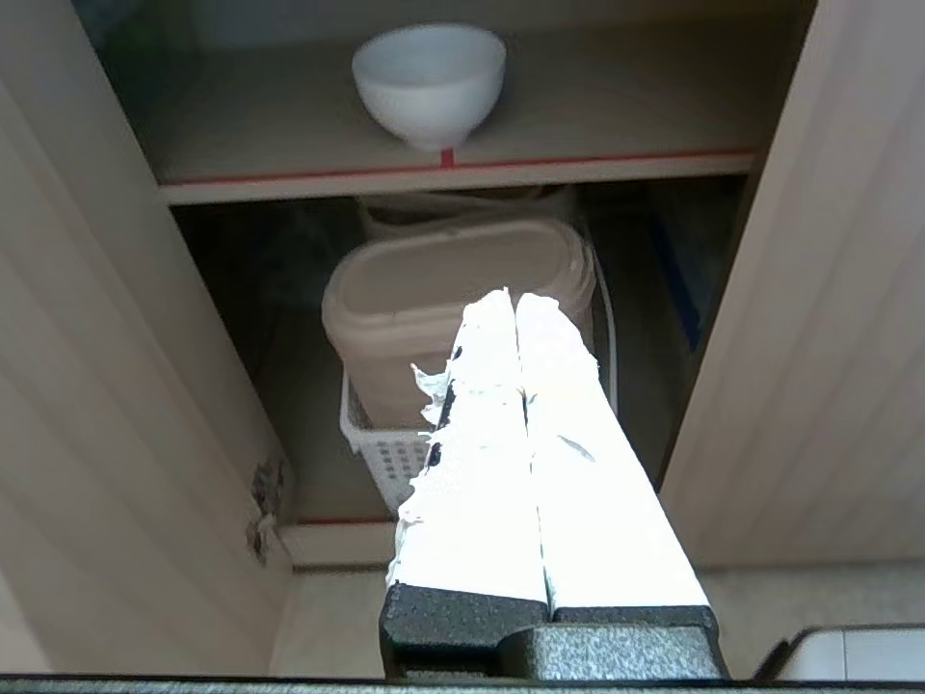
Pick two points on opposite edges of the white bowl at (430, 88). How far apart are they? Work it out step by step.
Actual size ≈ 10.2 cm
Edge pixels: (357, 88), (500, 88)
Size in the image = 500 - 357 = 143 px
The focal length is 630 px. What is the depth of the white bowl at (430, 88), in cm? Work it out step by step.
Depth = focal length · actual size / size in the image = 630 · 10.2 / 143 = 44.9 cm
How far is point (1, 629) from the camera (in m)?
0.325
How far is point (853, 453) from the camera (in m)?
0.543
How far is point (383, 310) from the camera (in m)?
0.532
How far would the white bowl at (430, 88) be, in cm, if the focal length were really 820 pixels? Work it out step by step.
Depth = focal length · actual size / size in the image = 820 · 10.2 / 143 = 58.5 cm
